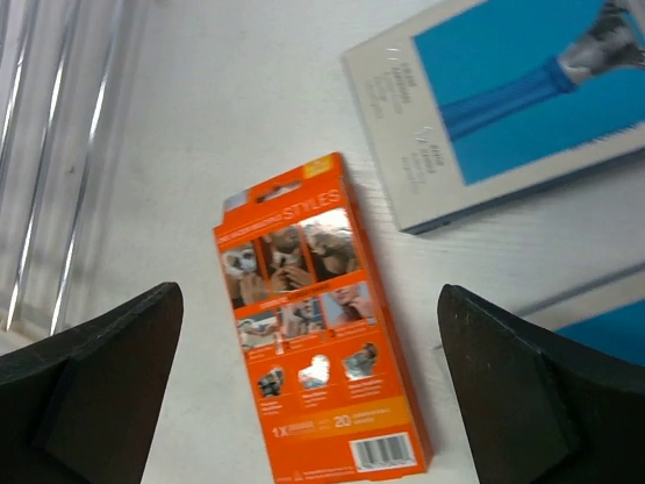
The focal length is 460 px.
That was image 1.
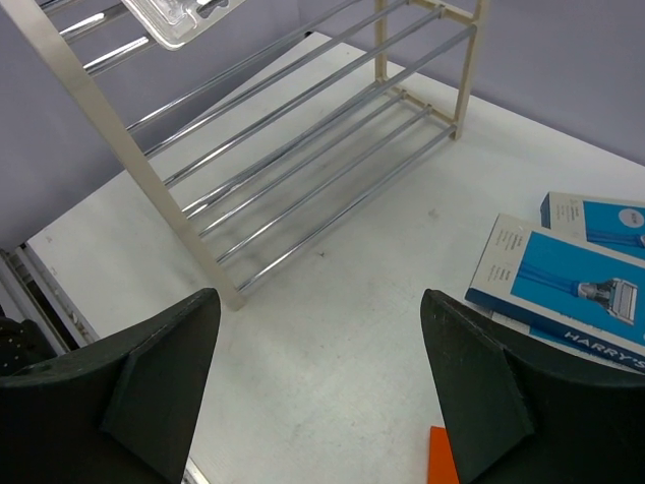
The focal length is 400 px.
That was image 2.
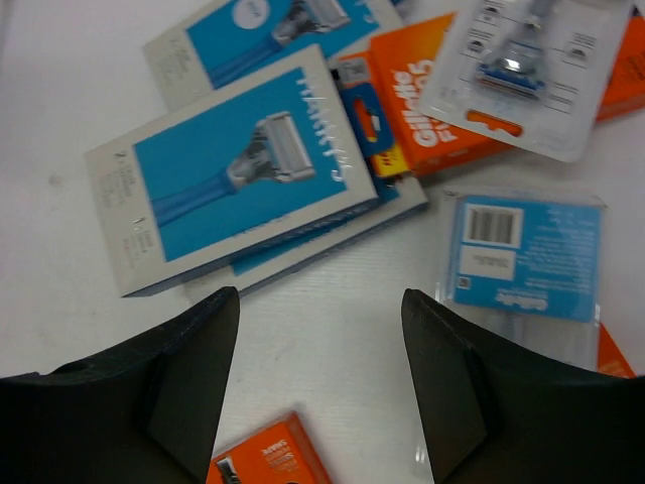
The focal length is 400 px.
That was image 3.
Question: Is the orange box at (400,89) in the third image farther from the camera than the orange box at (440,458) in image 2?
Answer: no

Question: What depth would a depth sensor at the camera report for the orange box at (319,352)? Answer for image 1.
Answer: 27.5 centimetres

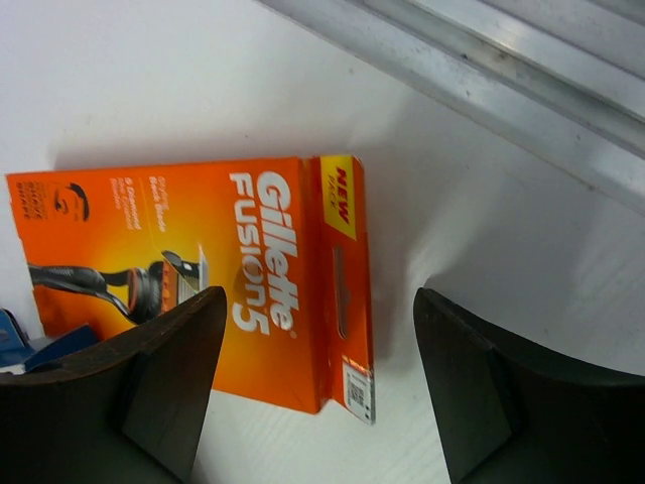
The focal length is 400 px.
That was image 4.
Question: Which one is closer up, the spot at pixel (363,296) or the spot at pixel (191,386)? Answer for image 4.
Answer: the spot at pixel (191,386)

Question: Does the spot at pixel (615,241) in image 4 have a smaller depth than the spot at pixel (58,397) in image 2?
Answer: no

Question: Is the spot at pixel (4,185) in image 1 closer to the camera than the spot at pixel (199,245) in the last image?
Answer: no

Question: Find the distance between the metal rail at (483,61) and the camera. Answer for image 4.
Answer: 12.9 centimetres

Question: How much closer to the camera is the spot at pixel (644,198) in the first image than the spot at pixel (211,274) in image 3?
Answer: 6.2 centimetres

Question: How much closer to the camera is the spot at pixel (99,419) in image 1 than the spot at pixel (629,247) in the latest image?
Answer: 2.8 centimetres

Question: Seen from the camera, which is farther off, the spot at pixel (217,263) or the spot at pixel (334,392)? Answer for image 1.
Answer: the spot at pixel (217,263)

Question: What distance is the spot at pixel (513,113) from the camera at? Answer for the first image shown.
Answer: 23.0 centimetres

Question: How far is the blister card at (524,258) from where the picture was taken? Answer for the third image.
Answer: 24.1 centimetres

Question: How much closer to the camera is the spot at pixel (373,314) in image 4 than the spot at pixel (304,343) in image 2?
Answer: 33.9 centimetres

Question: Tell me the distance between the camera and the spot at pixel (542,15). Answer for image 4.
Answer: 12.0 centimetres

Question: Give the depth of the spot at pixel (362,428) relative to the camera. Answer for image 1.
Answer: 26.3 centimetres

